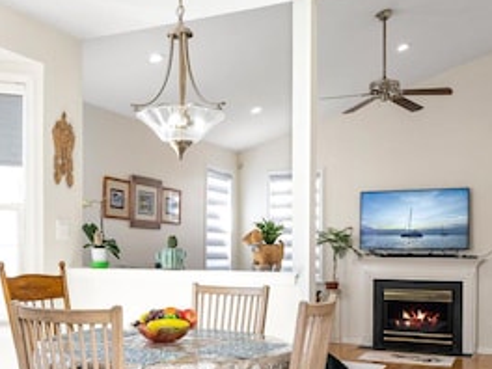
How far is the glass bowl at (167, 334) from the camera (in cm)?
270.3
